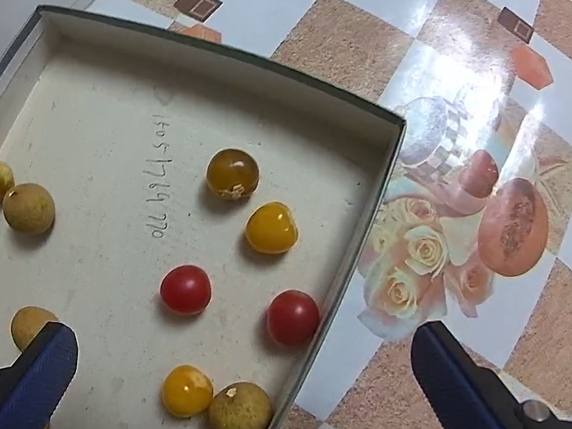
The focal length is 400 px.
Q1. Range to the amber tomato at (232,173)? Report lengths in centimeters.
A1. About 16.8 cm

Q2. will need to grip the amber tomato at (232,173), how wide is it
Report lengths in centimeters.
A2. About 2.3 cm

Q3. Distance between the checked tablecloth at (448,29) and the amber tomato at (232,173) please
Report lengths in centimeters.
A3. About 15.9 cm

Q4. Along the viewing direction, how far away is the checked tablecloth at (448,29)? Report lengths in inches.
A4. About 7.7 in

